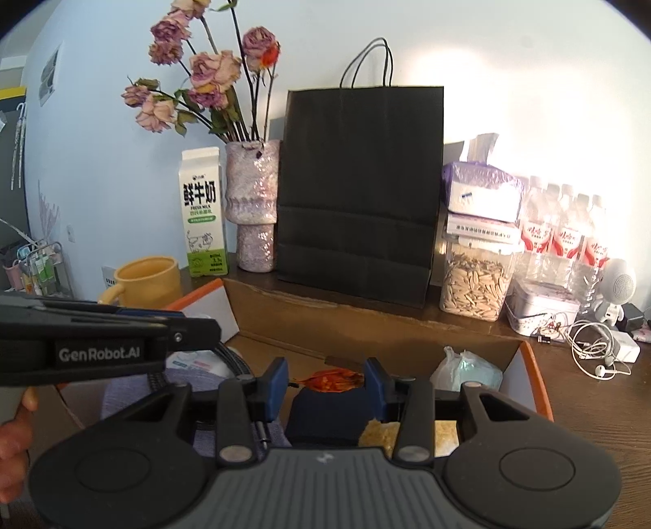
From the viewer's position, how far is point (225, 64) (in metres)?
0.332

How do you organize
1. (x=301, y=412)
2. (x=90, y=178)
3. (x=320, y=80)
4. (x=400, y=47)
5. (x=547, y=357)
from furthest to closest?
(x=90, y=178)
(x=320, y=80)
(x=400, y=47)
(x=547, y=357)
(x=301, y=412)

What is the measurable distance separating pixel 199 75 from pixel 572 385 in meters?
0.656

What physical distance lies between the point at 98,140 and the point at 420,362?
4.097ft

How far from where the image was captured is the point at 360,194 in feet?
1.393

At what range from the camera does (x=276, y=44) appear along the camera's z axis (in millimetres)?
285

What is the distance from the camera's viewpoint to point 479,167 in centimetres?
32.3

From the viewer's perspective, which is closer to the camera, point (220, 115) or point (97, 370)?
point (97, 370)

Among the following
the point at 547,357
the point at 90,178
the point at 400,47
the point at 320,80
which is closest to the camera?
the point at 547,357

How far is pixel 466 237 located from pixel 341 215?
18.8 cm

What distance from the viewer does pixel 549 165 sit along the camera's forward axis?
1.223ft

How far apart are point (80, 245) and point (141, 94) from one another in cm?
103.6

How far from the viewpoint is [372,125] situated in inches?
15.04

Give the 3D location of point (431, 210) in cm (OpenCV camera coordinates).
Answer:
(14.2, -11.3, 38.3)

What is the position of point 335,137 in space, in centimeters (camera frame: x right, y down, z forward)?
(1.3, -23.4, 41.2)

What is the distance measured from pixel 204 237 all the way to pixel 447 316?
425 millimetres

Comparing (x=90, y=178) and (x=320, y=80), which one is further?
(x=90, y=178)

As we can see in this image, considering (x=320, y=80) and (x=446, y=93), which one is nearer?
(x=446, y=93)

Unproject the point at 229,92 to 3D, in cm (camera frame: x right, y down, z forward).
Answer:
(-15.1, -31.3, 37.9)

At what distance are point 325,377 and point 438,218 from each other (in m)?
0.275

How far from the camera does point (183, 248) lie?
77.1 cm

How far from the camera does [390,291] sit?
45.4 cm

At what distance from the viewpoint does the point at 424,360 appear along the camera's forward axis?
275 millimetres
